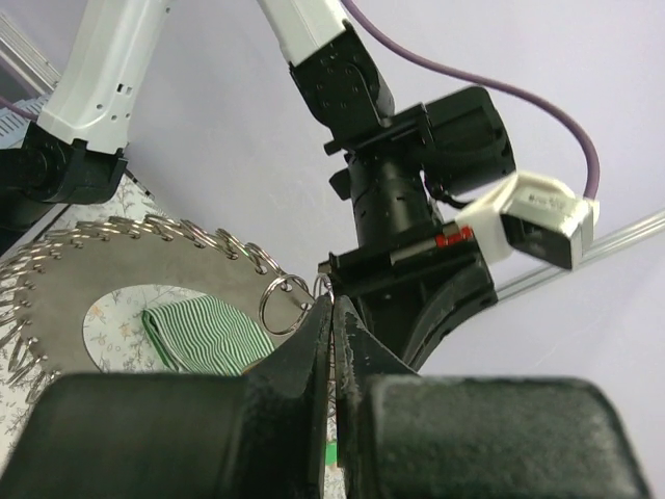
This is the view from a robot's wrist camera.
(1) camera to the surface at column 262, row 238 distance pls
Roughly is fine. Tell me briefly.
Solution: Roughly 85cm.
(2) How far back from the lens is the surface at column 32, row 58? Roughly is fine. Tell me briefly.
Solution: About 61cm from the camera.
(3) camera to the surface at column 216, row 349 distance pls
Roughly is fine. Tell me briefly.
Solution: About 64cm.
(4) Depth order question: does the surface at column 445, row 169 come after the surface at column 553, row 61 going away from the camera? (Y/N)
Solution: N.
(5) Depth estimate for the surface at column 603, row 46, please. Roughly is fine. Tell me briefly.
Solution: 66cm, roughly.
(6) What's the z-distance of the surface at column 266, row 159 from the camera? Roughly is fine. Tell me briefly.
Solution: Somewhere near 75cm.
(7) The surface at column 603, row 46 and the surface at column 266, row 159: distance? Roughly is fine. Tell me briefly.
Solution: 60cm or so.
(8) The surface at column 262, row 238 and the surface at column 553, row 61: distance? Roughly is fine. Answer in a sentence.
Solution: I get 62cm.
